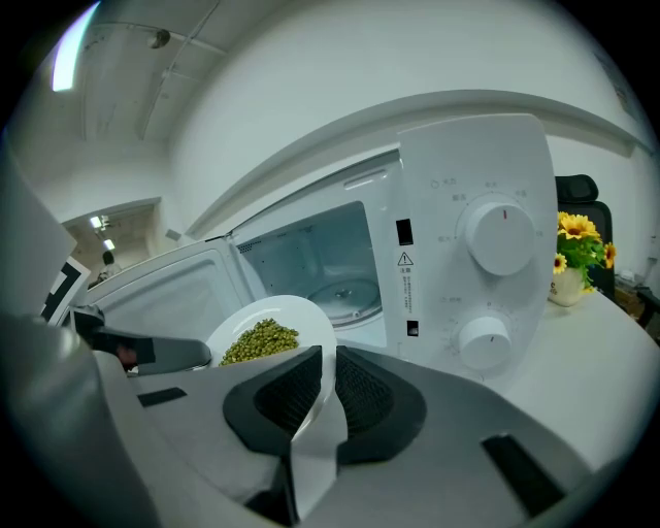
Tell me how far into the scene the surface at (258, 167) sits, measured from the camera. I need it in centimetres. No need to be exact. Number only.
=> 91
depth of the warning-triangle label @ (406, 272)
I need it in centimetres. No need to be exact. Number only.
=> 14
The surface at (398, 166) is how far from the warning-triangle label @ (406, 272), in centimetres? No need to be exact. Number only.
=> 9
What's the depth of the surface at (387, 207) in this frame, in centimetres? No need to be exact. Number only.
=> 13
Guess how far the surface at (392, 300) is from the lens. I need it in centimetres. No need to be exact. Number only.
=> 15
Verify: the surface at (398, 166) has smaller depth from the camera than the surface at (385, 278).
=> yep
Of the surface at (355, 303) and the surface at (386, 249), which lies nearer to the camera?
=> surface at (386, 249)
